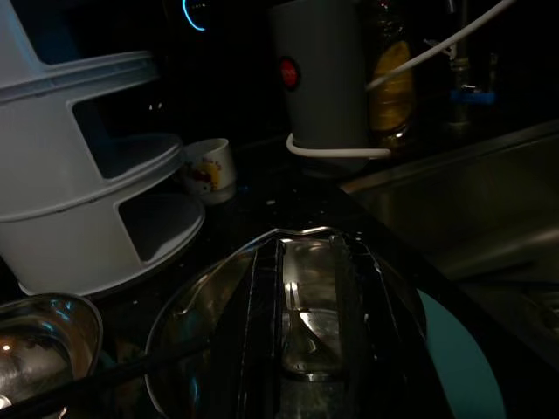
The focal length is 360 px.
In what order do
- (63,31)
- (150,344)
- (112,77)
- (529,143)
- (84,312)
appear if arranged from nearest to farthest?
(150,344) < (84,312) < (112,77) < (63,31) < (529,143)

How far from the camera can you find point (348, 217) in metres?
0.429

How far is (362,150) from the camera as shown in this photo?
0.483 m

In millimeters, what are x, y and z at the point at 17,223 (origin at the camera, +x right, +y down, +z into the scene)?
(-250, 21, 336)

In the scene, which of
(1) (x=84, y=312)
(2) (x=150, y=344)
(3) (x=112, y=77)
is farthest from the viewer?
(3) (x=112, y=77)

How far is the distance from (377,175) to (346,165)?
66mm

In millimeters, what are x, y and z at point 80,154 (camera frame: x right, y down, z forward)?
(-185, -43, 328)

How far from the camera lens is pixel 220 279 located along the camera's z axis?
19.5 cm

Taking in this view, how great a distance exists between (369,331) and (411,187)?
514 millimetres

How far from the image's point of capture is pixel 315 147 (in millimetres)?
513

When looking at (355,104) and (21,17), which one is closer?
(21,17)

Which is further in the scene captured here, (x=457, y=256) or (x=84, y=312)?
(x=457, y=256)

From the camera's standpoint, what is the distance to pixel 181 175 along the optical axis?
0.521 meters

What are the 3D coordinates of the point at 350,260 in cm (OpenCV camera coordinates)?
(1.7, 1.5, 9.0)

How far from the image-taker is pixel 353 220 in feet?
1.388

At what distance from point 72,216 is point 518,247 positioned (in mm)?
675

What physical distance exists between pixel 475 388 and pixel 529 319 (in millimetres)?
399

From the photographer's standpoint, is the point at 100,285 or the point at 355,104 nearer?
the point at 100,285

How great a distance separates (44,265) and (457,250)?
585 mm

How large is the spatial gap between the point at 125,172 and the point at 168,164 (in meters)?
0.050

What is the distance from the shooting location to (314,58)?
1.508ft

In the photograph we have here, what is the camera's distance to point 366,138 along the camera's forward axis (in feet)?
1.742

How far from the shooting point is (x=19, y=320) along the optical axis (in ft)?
0.837
